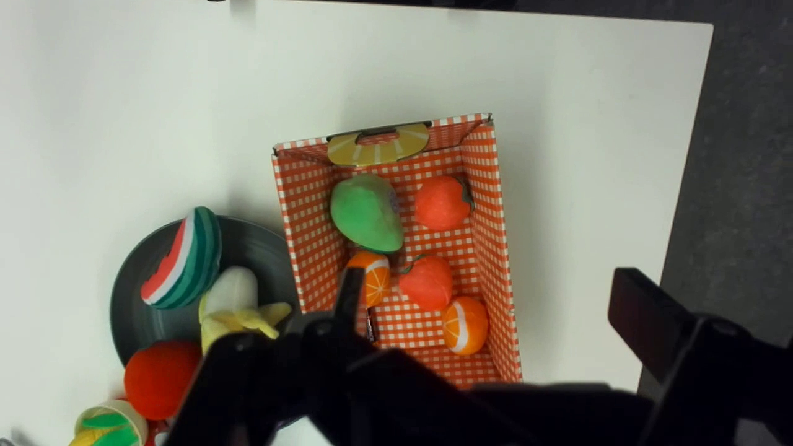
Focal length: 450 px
[request] In the real world, how wide is the green pear plush toy seen at (366, 212)?
[reply] ~0.063 m
[request] What depth does the camera see the peeled banana seen at (232, 304) at?
[reply] ~0.455 m
